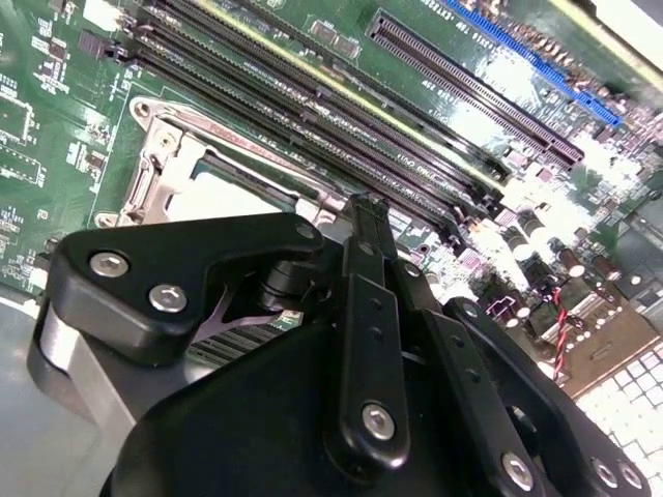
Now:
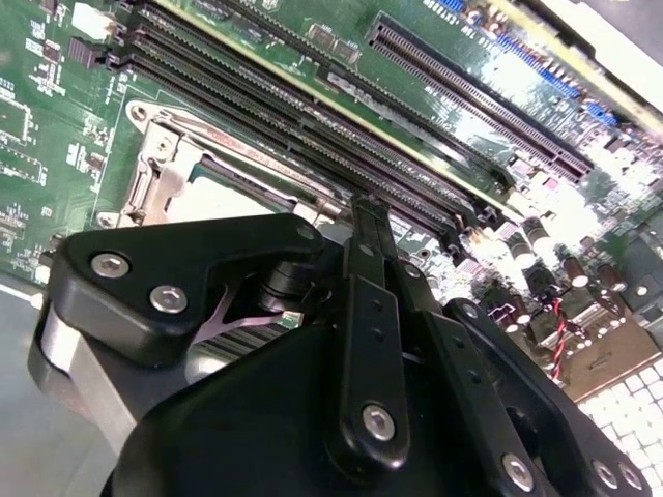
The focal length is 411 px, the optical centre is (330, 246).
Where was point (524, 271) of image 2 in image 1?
[522, 264]
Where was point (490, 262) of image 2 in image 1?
[488, 256]
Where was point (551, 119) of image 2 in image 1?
[542, 111]
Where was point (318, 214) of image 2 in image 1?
[320, 209]
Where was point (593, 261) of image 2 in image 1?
[587, 253]
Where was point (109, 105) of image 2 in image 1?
[113, 102]
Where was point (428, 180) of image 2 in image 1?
[427, 173]
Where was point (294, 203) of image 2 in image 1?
[296, 199]
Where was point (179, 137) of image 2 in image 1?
[183, 132]
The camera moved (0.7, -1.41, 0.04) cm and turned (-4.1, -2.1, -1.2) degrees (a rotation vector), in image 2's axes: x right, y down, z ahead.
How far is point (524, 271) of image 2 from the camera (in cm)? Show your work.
Same point in image 1: (522, 264)
Lens distortion: small
Corrected for the turn = (522, 264) rotated by (4.1, 2.1, 1.2) degrees = (540, 239)
Disparity in y = 239 − 271 = -32 px
Pixels from centre = 239 − 246 = -7 px
Depth = (focal length × move down − pixels from centre × move ahead) / disparity = (411 × (-1.41) − (-7) × 0.04) / (-32) = (-579.51 − (-0.28)) / (-32) = -579.23 / (-32) = 18.1 cm
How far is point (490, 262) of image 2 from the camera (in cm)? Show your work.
Same point in image 1: (488, 256)
Lens distortion: small
Corrected for the turn = (488, 256) rotated by (4.1, 2.1, 1.2) degrees = (506, 230)
Disparity in y = 230 − 262 = -32 px
Pixels from centre = 230 − 246 = -16 px
Depth = (focal length × move down − pixels from centre × move ahead) / disparity = (411 × (-1.41) − (-16) × 0.04) / (-32) = (-579.51 − (-0.64)) / (-32) = -578.87 / (-32) = 18.1 cm
